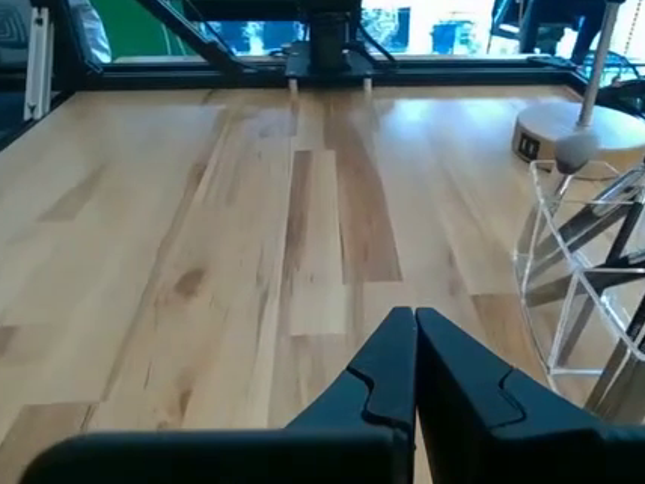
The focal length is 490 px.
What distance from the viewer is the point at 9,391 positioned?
28.8 cm

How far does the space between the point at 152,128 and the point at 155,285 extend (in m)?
0.310

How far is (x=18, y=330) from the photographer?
32.8 cm

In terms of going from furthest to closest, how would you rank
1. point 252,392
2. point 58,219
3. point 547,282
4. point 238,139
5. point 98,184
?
point 238,139
point 98,184
point 58,219
point 547,282
point 252,392

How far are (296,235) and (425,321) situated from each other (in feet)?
1.030

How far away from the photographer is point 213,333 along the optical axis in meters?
0.317

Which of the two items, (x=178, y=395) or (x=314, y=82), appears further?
(x=314, y=82)

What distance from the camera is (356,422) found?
2.31 inches

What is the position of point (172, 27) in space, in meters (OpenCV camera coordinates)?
(-0.203, -0.294, 0.690)

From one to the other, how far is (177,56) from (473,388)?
33.37 inches

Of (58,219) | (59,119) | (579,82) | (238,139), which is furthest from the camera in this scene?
(579,82)

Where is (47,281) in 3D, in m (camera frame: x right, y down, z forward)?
(-0.196, 0.028, 0.370)

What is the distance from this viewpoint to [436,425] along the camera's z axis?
0.082 metres

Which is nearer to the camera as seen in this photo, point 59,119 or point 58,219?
point 58,219

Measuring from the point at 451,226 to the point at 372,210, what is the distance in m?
0.072

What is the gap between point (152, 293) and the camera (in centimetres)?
35.3

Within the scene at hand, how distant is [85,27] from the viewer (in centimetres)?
71.6

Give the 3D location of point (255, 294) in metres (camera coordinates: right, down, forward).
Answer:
(-0.045, 0.037, 0.347)

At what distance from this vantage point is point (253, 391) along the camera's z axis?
0.913 ft

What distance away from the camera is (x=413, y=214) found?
0.425 metres

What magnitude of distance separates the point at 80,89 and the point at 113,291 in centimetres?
48.7

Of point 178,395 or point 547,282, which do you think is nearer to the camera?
point 178,395

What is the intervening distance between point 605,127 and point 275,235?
1.205 feet
